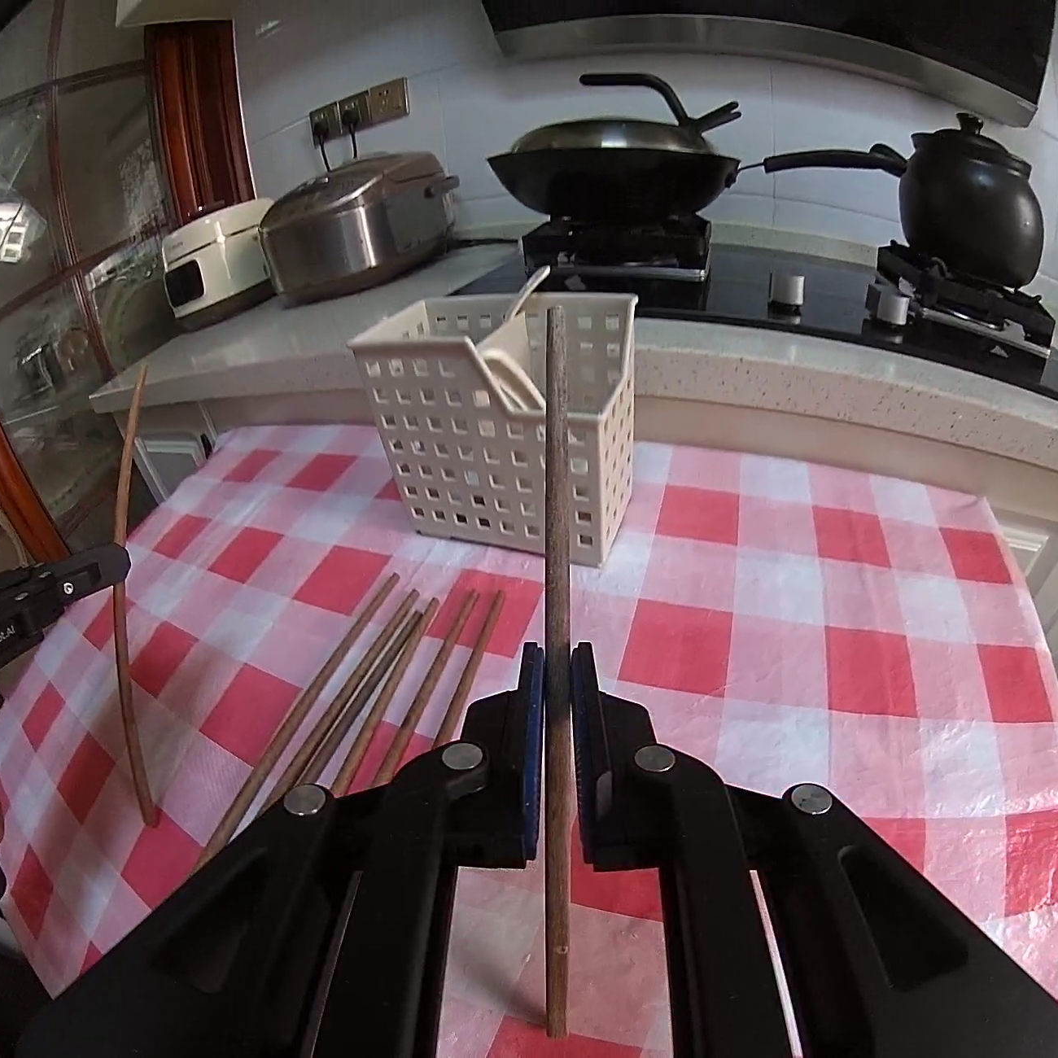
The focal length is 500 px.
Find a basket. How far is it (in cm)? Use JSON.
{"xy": [467, 453], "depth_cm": 28.7}
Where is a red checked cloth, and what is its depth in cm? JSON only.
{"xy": [802, 622], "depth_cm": 26.3}
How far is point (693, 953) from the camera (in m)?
0.04
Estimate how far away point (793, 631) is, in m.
0.26
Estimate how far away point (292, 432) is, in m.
0.52
